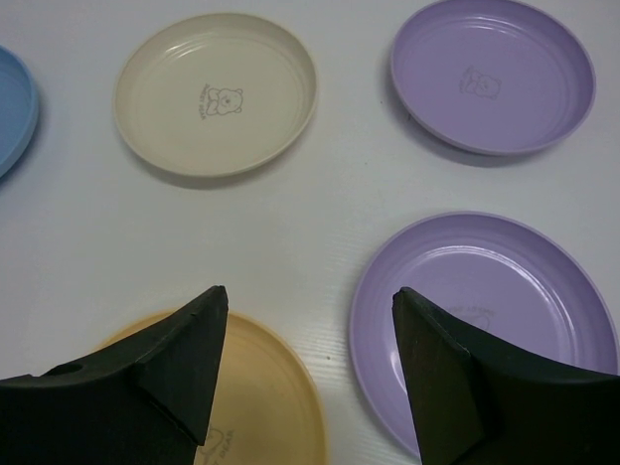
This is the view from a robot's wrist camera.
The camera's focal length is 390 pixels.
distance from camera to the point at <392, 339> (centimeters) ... 30.4
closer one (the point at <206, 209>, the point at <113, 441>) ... point at <113, 441>
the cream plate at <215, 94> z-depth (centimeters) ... 40.0
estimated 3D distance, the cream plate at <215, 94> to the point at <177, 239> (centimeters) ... 15.8
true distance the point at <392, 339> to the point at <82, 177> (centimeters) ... 31.8
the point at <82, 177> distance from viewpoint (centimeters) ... 37.1
